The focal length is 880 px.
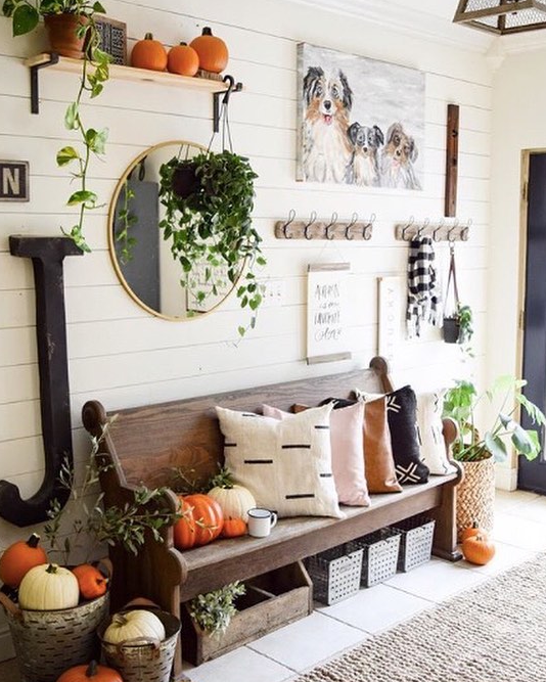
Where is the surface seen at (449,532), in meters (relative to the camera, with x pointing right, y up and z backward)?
(0.78, -0.85, -3.90)

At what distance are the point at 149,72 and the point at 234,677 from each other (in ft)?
6.73

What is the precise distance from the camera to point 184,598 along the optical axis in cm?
284

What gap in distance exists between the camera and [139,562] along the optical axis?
9.59 ft

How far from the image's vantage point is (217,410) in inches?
132

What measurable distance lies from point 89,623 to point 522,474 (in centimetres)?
302

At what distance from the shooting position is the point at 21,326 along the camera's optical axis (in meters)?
2.93

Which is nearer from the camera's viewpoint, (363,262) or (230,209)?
(230,209)

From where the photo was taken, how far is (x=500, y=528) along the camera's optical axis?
432 centimetres

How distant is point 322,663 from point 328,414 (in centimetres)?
90

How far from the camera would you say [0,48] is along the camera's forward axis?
2793mm

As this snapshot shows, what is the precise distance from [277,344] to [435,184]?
1.33m

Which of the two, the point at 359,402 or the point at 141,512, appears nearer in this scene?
the point at 141,512

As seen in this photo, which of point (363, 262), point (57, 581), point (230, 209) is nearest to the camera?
point (57, 581)

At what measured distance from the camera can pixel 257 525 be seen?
3049 millimetres

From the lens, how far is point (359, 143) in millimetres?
3987

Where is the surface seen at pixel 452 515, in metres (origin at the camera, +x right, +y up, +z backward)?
(0.79, -0.77, -3.89)

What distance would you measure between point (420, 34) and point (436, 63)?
0.20 m

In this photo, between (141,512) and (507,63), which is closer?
(141,512)

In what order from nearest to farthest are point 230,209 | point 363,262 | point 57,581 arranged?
point 57,581
point 230,209
point 363,262

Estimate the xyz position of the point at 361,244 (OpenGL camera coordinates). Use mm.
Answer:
(414, 450, -4097)

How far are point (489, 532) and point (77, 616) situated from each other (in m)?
2.19

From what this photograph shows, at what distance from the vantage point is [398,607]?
3.42 meters
